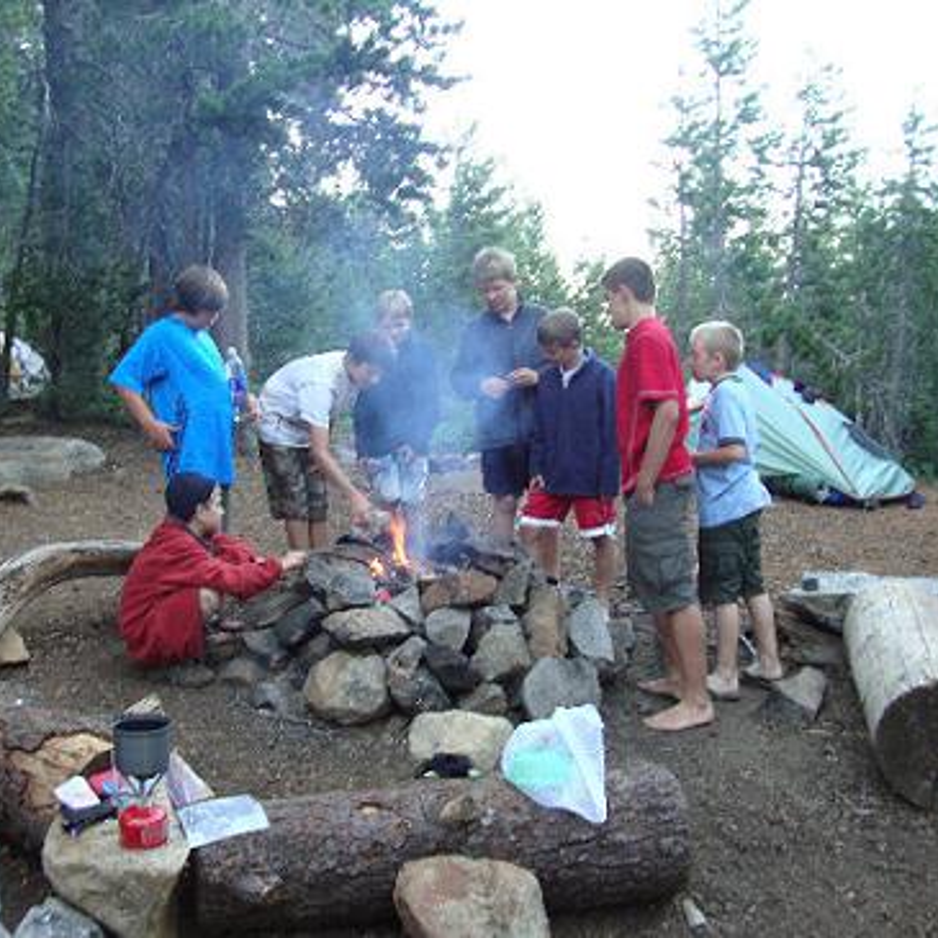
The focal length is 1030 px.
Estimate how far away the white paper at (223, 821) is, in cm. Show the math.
Edges: (182, 829), (263, 807)
True span ~ 23.8 cm
Span in the image = sqrt((263 - 182)**2 + (829 - 807)**2) = 84 px
Depth = focal length * true span / span in the image = 1030 * 23.8 / 84 = 291.8 cm
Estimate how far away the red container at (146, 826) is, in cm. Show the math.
Edges: (118, 826), (169, 826)
True span ~ 13.6 cm
Span in the image = 169 - 118 = 51 px
Depth = focal length * true span / span in the image = 1030 * 13.6 / 51 = 274.7 cm
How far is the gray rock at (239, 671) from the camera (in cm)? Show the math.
Edges: (221, 665), (264, 676)
True span ~ 19.7 cm
Span in the image = sqrt((264 - 221)**2 + (676 - 665)**2) = 44 px
Depth = focal length * true span / span in the image = 1030 * 19.7 / 44 = 461.2 cm
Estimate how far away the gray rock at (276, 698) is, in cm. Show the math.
Edges: (250, 690), (308, 714)
True span ~ 26.4 cm
Span in the image = sqrt((308 - 250)**2 + (714 - 690)**2) = 63 px
Depth = focal length * true span / span in the image = 1030 * 26.4 / 63 = 431.6 cm
